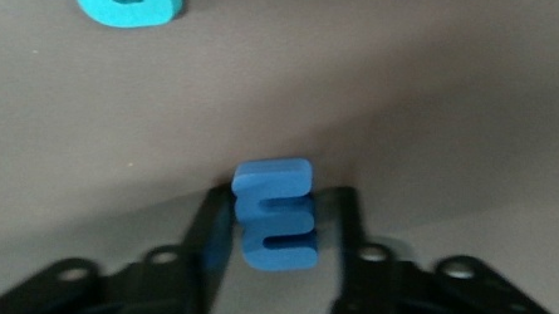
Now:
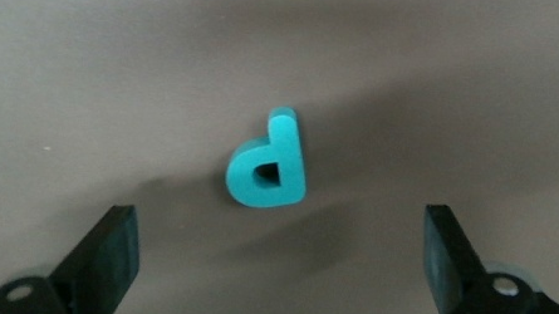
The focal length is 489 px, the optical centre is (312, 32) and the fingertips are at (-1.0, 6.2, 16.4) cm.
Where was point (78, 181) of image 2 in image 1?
out of view
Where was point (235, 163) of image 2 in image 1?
out of view
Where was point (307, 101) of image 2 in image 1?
out of view
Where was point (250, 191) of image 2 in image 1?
[104, 4]
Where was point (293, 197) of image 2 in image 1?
[160, 16]
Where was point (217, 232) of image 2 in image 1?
[74, 62]
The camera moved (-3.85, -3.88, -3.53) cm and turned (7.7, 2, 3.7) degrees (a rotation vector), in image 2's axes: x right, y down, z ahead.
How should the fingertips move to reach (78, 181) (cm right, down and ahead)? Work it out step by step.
Same point in image 1: out of view, so can't triangulate
Depth ~ 16.3 cm
Right of the camera = (x - centre x) * depth / focal length = (78 - 312) * 16.3 / 489 = -7.8 cm
Down from the camera = (y - centre y) * depth / focal length = (181 - 32) * 16.3 / 489 = 5.0 cm
Offset = (right, down, depth) - fingertips = (-7.8, 5.0, 16.3) - (-1.0, 6.2, 16.4) = (-6.8, -1.2, -0.1) cm
Between the fingers? no
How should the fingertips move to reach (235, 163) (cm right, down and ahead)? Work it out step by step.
Same point in image 1: out of view, so can't triangulate
Depth ~ 15.9 cm
Right of the camera = (x - centre x) * depth / focal length = (235 - 312) * 15.9 / 489 = -2.5 cm
Down from the camera = (y - centre y) * depth / focal length = (163 - 32) * 15.9 / 489 = 4.3 cm
Offset = (right, down, depth) - fingertips = (-2.5, 4.3, 15.9) - (-1.0, 6.2, 16.4) = (-1.5, -1.9, -0.5) cm
Between the fingers? no
